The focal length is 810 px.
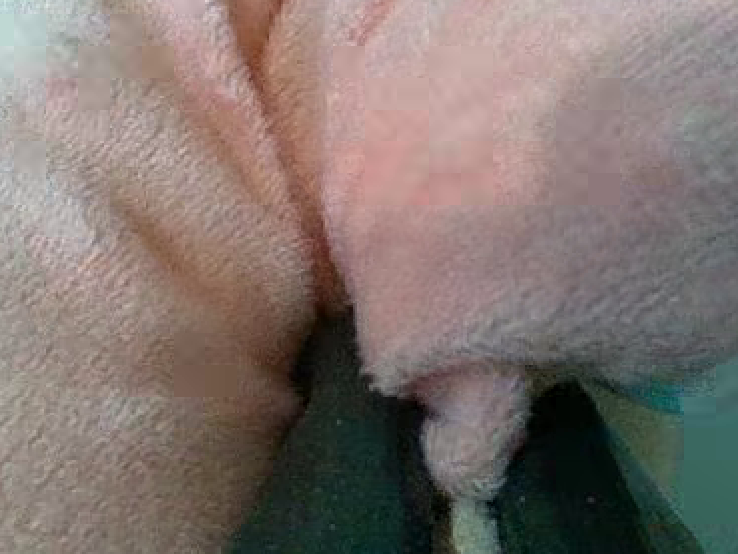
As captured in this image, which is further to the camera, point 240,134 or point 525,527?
point 240,134

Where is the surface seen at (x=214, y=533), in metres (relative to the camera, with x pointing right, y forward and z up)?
(-0.014, 0.072, -0.023)

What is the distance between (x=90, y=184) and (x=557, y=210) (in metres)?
0.049

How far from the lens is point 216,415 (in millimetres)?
77

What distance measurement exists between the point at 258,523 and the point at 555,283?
30 millimetres

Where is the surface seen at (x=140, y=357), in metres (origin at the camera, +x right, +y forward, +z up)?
(-0.021, 0.075, -0.008)

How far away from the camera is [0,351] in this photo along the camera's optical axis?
7.1cm

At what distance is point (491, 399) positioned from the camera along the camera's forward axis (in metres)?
0.065

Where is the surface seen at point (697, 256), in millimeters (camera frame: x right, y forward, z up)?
(23, 58, 1)

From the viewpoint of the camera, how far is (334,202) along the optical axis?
0.084m

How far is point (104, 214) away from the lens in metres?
0.082

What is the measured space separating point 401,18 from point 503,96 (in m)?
0.021

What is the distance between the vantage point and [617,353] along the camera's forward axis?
62 millimetres

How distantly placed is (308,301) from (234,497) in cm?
2.2

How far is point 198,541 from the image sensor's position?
70 millimetres

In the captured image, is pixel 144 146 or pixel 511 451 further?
pixel 144 146

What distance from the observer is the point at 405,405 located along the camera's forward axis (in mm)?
72

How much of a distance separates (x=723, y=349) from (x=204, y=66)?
0.063 metres

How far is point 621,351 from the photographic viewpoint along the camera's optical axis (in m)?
0.062
